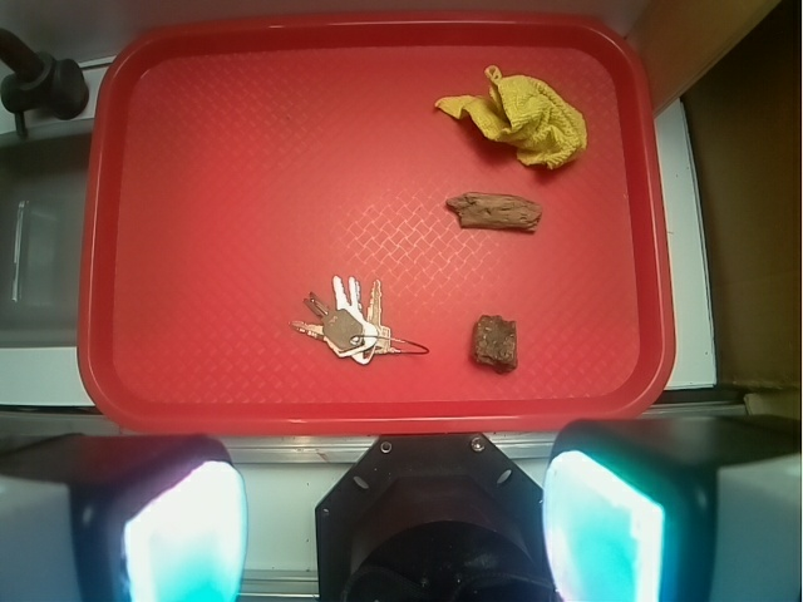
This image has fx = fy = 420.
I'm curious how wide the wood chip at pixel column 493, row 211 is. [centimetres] 2.6 cm
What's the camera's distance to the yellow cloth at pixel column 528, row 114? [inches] 10.5 in
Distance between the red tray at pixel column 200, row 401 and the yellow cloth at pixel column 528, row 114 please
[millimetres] 297 mm
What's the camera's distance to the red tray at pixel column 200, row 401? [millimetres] 289 mm
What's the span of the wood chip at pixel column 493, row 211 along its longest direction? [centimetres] 6.7 cm
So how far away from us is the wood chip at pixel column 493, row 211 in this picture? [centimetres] 29.5 cm
